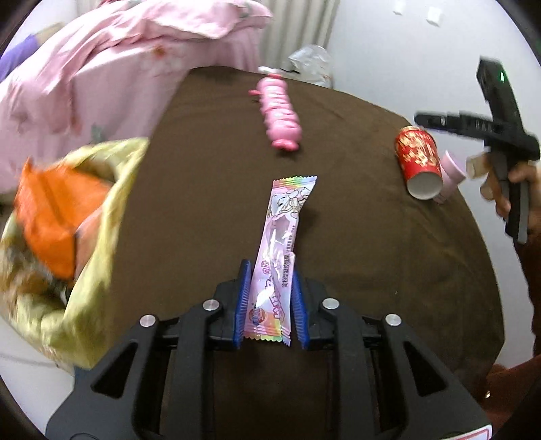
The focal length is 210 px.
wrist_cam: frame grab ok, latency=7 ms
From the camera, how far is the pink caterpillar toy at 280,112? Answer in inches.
8.1
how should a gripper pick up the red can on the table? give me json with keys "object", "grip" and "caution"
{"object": "red can", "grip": "close around the sides near the middle", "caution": "squeeze gently so it doesn't dent"}
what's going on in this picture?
a black gripper reaches over a dark brown table toward a thin pink and white wrapper, with a bumpy pink toy and a red can further back and an open yellow-green bag off to the left.
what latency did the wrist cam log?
it logged a latency of 7 ms.
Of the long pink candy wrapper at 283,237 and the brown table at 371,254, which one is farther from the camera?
brown table
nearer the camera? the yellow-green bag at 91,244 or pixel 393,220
yellow-green bag at 91,244
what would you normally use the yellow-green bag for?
it's normally used for holding or carrying things.
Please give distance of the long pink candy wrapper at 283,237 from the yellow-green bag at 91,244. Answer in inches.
5.9
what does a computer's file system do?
organizes how files are stored and found
